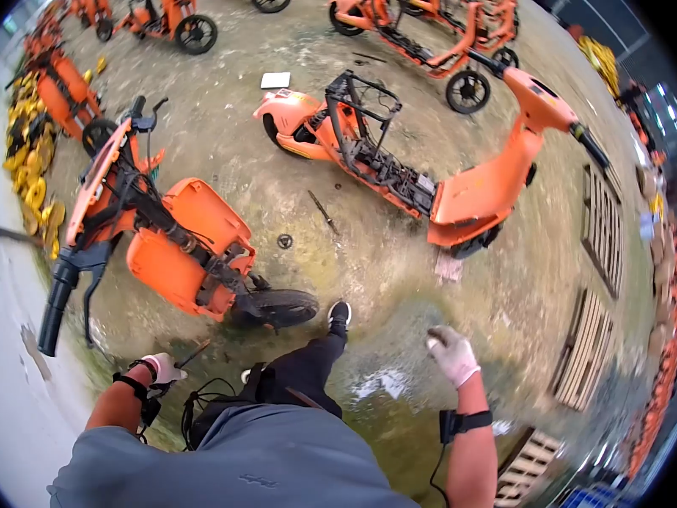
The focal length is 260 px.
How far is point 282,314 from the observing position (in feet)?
3.623

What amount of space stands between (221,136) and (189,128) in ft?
0.867

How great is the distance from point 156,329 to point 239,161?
107.5 cm

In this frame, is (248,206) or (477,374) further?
(248,206)

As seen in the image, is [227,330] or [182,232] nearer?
[182,232]

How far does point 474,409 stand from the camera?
333mm

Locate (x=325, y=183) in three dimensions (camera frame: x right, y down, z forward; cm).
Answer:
(-6.7, -38.0, 137.3)

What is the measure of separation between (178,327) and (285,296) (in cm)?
74.9

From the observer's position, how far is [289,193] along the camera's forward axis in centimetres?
135.5

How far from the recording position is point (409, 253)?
1404 millimetres

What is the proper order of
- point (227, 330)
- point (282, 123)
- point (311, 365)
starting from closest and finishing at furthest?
point (311, 365), point (282, 123), point (227, 330)

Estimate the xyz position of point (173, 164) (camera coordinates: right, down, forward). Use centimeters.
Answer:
(-99.4, -55.2, 128.7)

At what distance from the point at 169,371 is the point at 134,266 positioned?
249 millimetres

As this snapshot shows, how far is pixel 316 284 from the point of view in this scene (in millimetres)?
1303

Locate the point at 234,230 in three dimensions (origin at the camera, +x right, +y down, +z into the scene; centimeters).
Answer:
(-29.4, -6.8, 69.2)

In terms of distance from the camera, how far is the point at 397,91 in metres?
1.538

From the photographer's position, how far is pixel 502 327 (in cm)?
139.7

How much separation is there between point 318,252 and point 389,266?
38.1 cm

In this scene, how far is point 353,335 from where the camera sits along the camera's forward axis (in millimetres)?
1296

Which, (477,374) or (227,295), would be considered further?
(227,295)

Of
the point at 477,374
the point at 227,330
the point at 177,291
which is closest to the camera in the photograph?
the point at 477,374

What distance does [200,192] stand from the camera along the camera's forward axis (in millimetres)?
531

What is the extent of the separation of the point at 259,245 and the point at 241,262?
508 millimetres
